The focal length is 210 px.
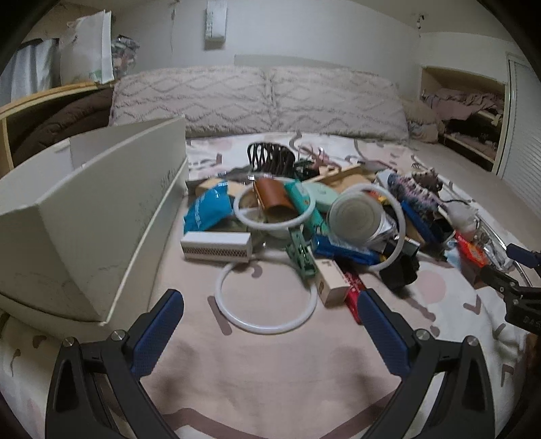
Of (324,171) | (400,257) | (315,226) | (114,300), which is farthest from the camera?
(324,171)

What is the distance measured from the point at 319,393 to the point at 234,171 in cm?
25.5

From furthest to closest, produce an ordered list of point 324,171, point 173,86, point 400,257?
point 173,86 → point 324,171 → point 400,257

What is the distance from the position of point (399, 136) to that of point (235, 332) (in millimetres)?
1008

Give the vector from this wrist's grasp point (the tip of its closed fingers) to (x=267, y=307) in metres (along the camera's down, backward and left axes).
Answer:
(0.022, -0.016, 0.000)

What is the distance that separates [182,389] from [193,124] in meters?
0.708

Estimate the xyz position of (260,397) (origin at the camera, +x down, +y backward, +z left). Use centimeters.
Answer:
(9.6, -9.2, 0.4)

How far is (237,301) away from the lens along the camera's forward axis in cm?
15.0

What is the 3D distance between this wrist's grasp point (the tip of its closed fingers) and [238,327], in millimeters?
38

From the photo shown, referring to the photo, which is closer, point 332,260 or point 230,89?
point 332,260

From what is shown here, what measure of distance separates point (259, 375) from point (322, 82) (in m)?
0.951

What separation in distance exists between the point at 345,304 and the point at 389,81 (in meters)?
1.130

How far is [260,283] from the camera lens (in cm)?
16.6

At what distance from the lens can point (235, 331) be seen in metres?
0.130

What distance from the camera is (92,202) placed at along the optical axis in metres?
0.074

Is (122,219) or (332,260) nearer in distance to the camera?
(122,219)

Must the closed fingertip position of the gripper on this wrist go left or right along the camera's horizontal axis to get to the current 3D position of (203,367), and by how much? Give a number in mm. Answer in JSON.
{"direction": "left", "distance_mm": 41}

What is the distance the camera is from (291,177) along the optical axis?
31.1 centimetres

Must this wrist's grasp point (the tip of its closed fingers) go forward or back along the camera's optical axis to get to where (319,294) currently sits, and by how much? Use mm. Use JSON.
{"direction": "forward", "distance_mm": 26}

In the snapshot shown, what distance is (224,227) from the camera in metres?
0.202

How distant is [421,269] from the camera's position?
17.3 centimetres

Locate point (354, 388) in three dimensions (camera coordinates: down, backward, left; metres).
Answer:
(0.097, -0.093, -0.053)

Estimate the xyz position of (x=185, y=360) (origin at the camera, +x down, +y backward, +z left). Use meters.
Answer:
(0.084, -0.108, 0.053)

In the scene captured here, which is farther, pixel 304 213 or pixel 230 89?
pixel 230 89

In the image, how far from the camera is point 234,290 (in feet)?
0.521

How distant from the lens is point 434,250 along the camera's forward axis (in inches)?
7.22

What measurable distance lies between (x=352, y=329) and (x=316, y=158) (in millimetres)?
252
